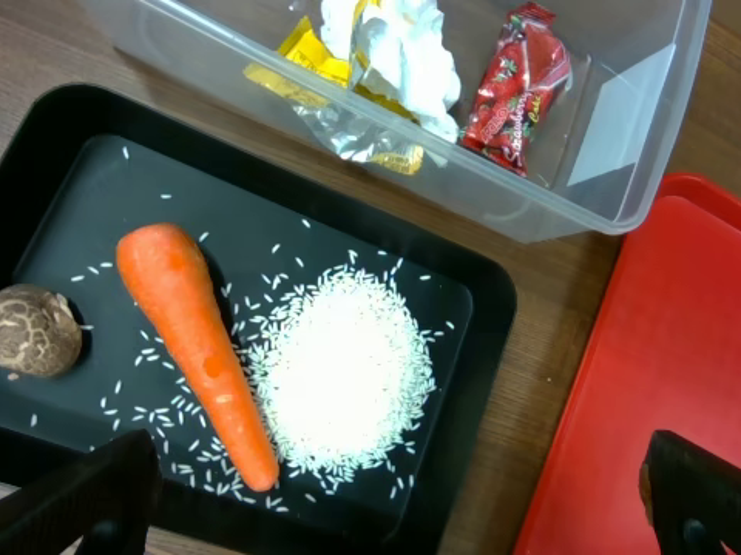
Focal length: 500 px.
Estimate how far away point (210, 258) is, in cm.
28.6
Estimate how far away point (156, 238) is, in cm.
24.6
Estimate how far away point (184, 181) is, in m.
0.29
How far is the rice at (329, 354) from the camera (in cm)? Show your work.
Physical span ≈ 10.7 cm
Edge pixels: (298, 298), (385, 455)
Apparent span = √((385 - 298)² + (455 - 298)²) = 179 px
Distance = focal length × physical span / apparent span = 500 × 10.7 / 179 = 29.9 cm
